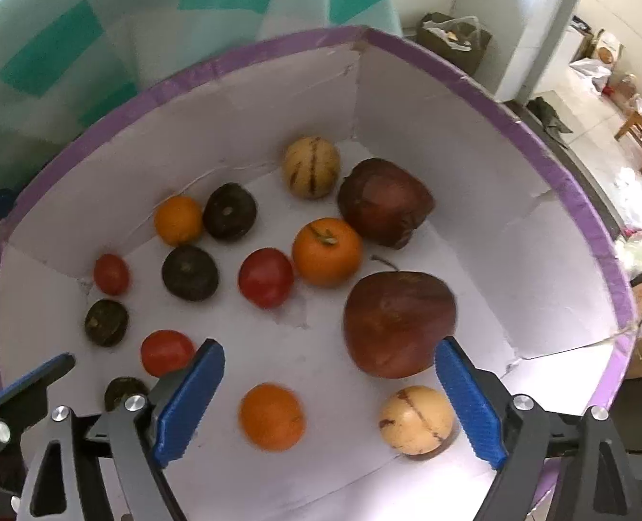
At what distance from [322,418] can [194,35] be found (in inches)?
9.92

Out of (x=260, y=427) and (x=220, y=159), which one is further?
(x=220, y=159)

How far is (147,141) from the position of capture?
6.23 inches

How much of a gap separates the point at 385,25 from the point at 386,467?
33.0cm

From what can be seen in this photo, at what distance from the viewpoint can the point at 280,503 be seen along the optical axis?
150mm

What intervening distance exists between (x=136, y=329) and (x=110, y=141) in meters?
0.140

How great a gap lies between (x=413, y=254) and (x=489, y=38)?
104.4 cm

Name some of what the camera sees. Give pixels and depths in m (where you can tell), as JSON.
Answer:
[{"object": "orange", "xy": [272, 416], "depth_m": 0.152}, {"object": "tiled floor", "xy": [595, 115]}]

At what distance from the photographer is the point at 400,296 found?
0.463 feet

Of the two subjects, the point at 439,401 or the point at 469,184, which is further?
the point at 469,184

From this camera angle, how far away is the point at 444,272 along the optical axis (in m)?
0.207

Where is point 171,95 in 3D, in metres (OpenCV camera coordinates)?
(-0.092, -0.101, 0.144)

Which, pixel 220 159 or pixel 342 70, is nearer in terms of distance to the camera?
pixel 342 70

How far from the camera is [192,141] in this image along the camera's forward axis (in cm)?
18.0

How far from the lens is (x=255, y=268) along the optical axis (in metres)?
0.181

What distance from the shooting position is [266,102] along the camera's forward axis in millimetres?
182

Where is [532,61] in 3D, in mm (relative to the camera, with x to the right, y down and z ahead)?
(806, -780, 722)

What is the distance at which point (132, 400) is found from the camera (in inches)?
2.69
